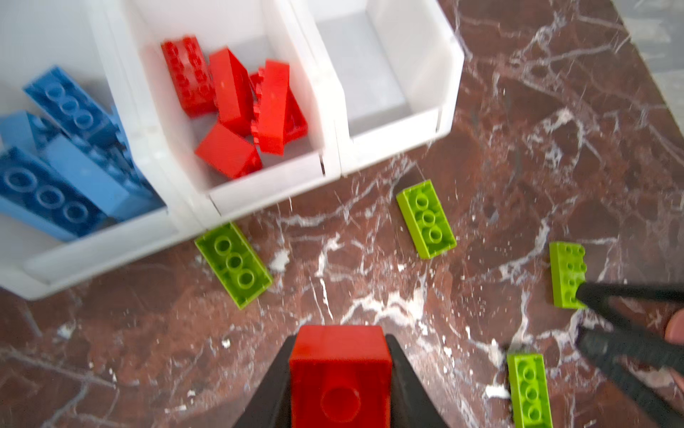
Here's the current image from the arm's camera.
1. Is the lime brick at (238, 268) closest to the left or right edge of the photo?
left
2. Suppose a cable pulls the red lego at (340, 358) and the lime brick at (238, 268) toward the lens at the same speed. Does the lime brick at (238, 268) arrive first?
no
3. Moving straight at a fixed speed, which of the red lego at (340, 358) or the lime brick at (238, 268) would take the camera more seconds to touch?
the lime brick
